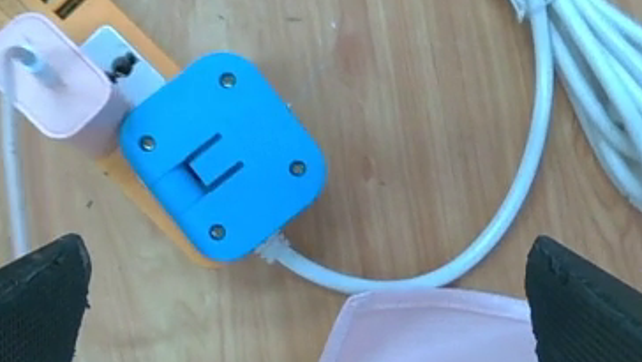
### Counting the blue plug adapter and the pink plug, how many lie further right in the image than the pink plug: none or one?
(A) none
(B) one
B

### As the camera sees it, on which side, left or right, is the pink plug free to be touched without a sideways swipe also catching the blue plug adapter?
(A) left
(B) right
A

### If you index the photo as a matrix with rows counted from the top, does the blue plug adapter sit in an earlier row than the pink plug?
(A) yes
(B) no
B

